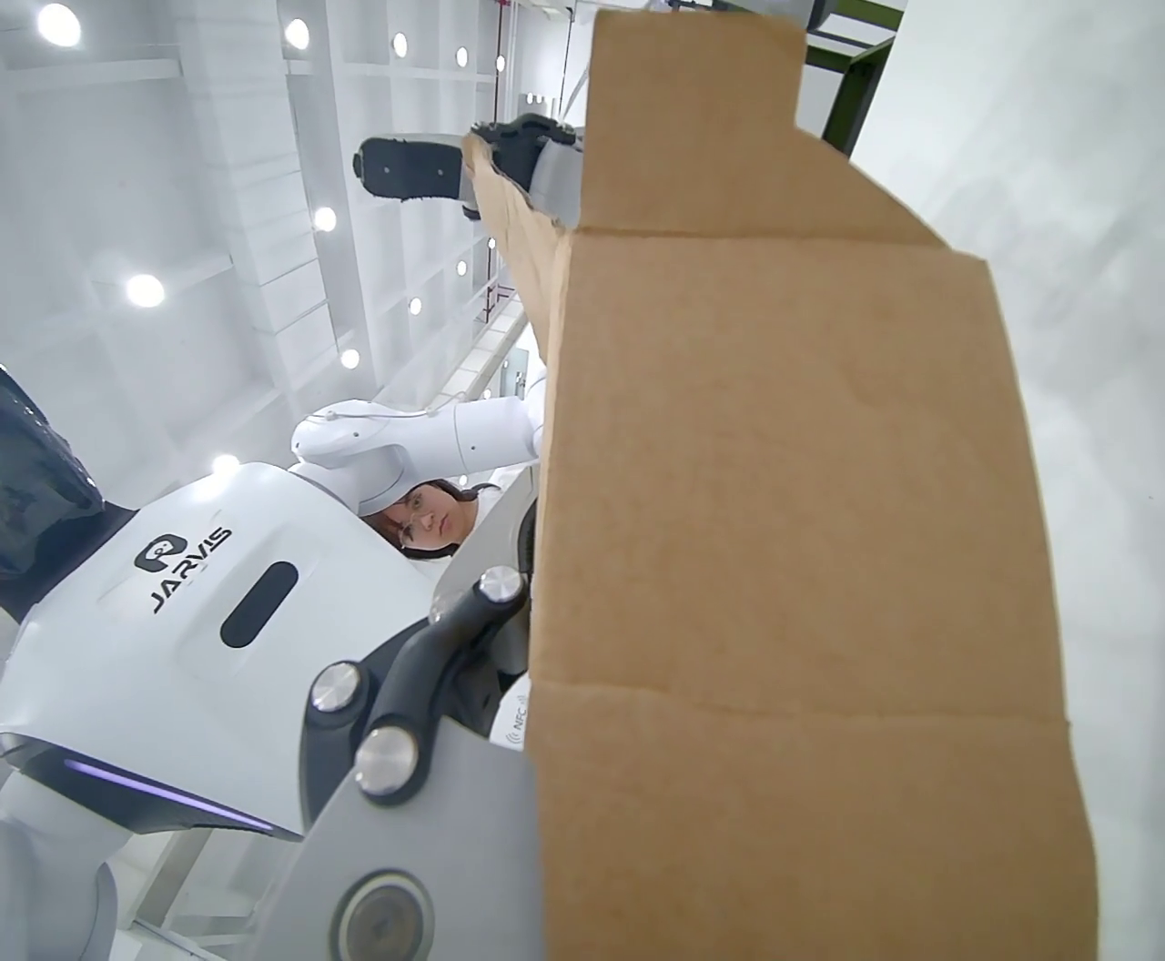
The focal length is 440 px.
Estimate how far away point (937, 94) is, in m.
0.309
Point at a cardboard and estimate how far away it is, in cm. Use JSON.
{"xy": [798, 732], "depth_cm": 4.7}
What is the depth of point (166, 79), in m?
2.958
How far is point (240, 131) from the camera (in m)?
3.426
